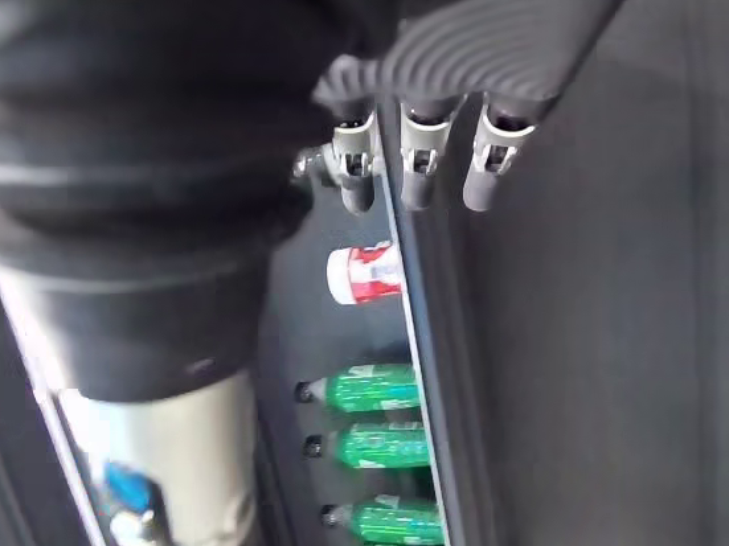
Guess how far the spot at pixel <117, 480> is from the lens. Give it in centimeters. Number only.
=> 8
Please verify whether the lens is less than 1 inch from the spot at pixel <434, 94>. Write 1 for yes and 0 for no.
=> 0
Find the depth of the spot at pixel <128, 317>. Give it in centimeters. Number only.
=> 6
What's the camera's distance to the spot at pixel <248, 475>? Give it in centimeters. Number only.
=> 10
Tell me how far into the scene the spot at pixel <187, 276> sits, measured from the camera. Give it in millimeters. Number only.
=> 61
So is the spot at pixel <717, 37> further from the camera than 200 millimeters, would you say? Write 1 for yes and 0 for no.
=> 1
